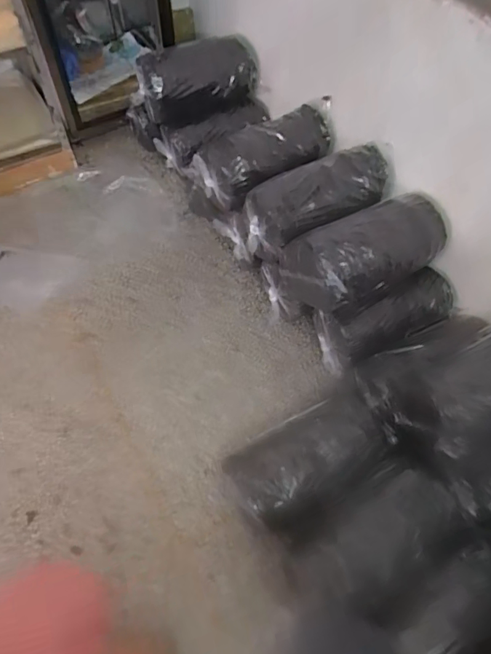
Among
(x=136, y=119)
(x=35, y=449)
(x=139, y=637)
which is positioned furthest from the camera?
(x=136, y=119)

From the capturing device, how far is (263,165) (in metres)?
1.39

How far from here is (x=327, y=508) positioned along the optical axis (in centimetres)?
102.5

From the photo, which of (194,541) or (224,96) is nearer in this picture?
(194,541)

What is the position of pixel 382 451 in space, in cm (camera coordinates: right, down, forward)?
(32.8, 29.9, 112.6)

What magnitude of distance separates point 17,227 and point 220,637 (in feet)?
4.62

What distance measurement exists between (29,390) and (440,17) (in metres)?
1.40

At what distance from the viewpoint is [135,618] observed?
1027mm

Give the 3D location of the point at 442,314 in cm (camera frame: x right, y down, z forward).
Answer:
(55.4, -3.5, 131.9)

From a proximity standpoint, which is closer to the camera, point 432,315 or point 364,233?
point 364,233

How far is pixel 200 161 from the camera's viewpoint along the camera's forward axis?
137.0 cm

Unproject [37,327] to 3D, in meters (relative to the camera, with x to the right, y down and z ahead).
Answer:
(-0.635, 0.003, 1.434)

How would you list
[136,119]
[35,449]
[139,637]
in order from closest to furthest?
1. [139,637]
2. [35,449]
3. [136,119]

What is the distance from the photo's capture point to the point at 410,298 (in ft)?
4.24

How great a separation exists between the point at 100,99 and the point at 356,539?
1700mm

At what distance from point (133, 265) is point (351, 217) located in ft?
2.46

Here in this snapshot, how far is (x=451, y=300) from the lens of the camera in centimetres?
132.5

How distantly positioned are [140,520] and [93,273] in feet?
2.56

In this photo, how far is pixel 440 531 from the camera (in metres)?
0.98

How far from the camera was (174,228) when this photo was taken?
62.41 inches

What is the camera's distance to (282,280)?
1311 mm

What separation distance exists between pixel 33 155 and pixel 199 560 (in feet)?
4.72

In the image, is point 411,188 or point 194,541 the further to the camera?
point 411,188
